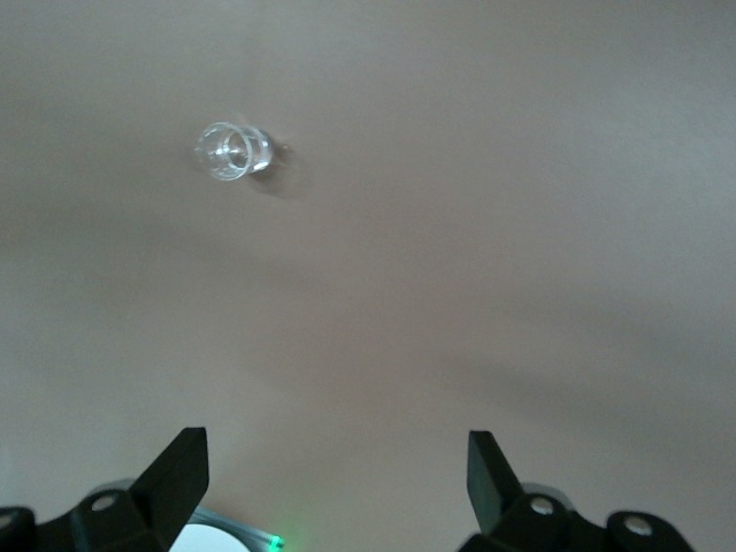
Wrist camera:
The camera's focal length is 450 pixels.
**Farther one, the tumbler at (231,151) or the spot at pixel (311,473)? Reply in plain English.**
Probably the spot at pixel (311,473).

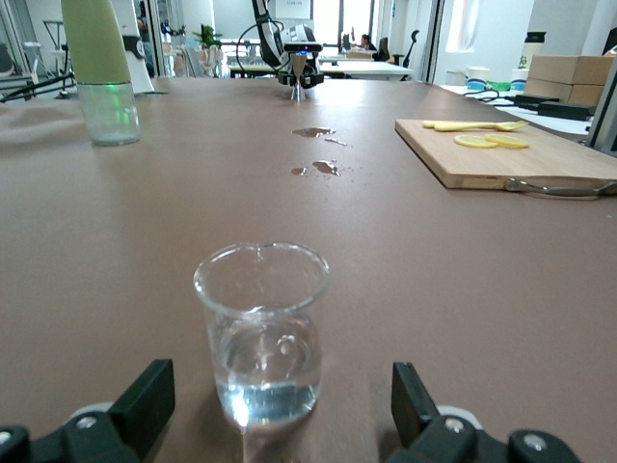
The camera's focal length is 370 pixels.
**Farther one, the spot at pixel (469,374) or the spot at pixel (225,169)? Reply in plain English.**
Probably the spot at pixel (225,169).

